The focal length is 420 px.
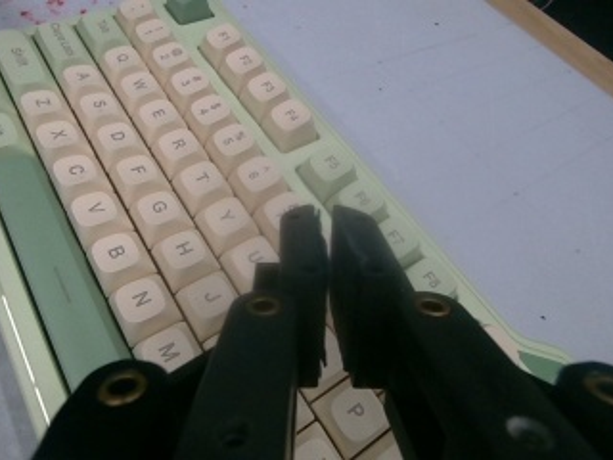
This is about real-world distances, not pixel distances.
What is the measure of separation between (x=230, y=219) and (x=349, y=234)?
2.55 inches

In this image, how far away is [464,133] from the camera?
0.25 metres

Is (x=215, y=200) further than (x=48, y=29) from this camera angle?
No

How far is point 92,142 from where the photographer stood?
0.16 meters

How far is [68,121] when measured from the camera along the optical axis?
15.7 centimetres

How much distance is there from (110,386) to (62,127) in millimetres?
131

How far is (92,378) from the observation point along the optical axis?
5.9cm

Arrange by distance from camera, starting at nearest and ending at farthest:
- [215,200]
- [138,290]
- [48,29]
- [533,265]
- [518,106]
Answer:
[138,290], [215,200], [48,29], [533,265], [518,106]

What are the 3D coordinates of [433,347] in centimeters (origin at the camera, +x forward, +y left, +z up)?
(6.2, -1.9, -1.7)

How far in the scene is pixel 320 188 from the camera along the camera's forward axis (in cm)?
15.9

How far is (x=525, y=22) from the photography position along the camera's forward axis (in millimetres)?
365

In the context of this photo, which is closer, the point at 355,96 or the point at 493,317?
the point at 493,317

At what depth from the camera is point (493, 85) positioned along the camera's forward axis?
0.941 feet

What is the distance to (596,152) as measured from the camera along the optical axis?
26.9 cm

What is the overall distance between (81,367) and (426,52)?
0.28 metres

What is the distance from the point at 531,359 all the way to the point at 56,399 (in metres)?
0.14

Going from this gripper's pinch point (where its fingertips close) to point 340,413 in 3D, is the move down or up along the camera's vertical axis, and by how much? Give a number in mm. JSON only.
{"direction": "down", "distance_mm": 46}

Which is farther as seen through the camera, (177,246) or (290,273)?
(177,246)

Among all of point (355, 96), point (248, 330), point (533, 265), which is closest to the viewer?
point (248, 330)

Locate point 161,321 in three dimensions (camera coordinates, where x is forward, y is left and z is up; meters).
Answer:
(0.124, 0.044, -0.027)

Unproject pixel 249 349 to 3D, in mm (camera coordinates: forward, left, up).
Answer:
(62, 8, -18)

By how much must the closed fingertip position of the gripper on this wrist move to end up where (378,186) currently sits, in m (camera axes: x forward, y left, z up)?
(0.049, -0.023, 0.023)

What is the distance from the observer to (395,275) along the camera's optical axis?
7.9cm

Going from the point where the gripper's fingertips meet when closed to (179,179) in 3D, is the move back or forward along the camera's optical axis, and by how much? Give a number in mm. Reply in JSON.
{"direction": "forward", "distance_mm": 40}

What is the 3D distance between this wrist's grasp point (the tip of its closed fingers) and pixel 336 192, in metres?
0.05

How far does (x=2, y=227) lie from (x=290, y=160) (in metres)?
0.11

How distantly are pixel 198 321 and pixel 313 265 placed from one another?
0.196ft
